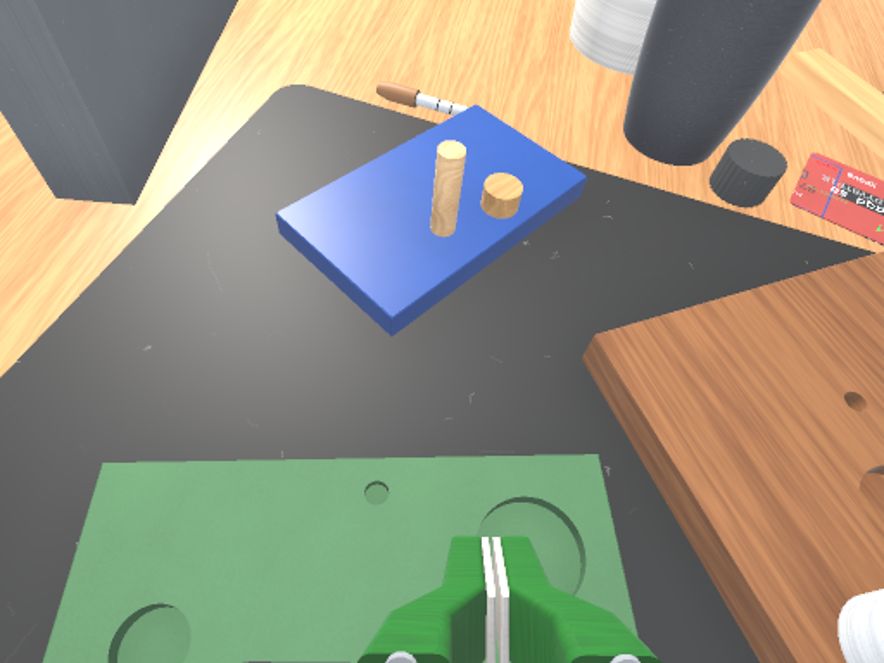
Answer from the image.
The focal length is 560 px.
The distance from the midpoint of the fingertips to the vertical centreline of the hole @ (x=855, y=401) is 15.4 cm.
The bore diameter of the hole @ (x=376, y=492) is 0.8 cm.
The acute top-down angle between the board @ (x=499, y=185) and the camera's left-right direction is 45°.
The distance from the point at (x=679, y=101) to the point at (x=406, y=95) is 13.9 cm.
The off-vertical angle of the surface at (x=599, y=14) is 4°.
